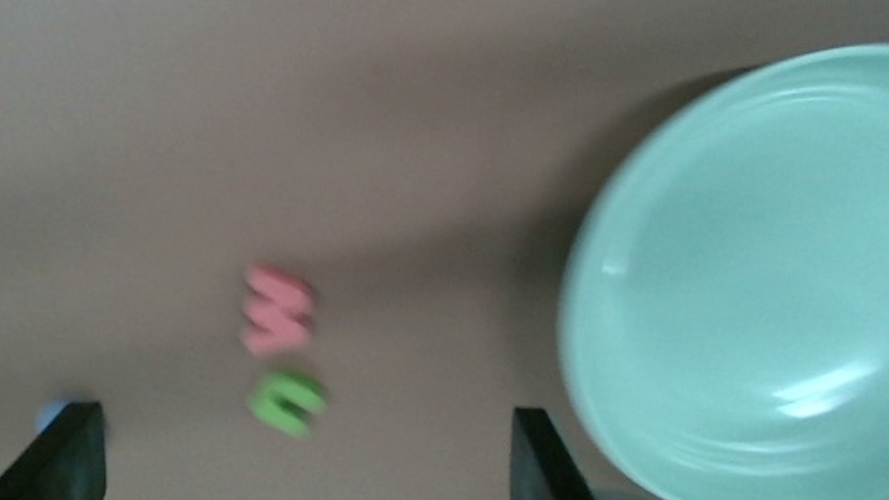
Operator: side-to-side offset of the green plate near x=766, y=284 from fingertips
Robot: Right by 17.6 cm
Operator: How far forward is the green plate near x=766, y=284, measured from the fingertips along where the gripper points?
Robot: 11.2 cm
